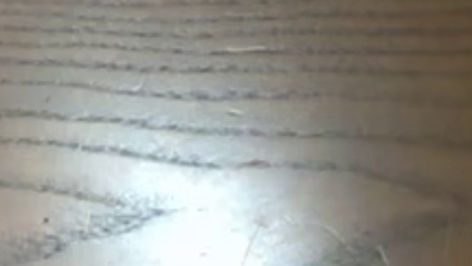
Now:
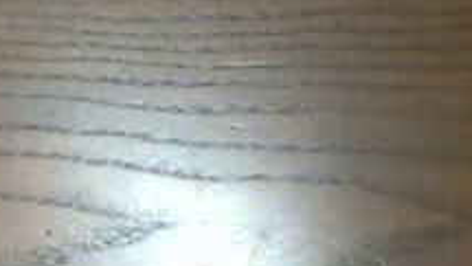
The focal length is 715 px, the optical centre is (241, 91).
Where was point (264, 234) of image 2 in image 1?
[262, 221]
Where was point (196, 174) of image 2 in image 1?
[194, 161]
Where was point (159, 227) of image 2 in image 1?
[156, 214]
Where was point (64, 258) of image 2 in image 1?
[62, 245]
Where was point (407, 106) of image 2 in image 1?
[406, 92]
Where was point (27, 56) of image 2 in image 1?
[23, 41]
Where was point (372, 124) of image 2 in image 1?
[371, 109]
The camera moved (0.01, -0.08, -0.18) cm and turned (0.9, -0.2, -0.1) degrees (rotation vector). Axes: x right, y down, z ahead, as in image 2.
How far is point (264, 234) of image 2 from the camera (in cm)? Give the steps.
Same point in image 1: (262, 221)
Lens distortion: small
With the camera's turn undone = (262, 221) rotated by (-0.9, 0.2, 0.1) degrees = (264, 233)
Shift in y = 233 - 234 = -1 px, too small to triangulate
Depth ≈ 20.7 cm
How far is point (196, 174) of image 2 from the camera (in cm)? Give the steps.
Same point in image 1: (194, 161)
Lens distortion: small
With the camera's turn undone = (194, 161) rotated by (-0.9, 0.2, 0.1) degrees = (196, 172)
Shift in y = 172 - 174 = -2 px, too small to triangulate
Depth ≈ 20.3 cm
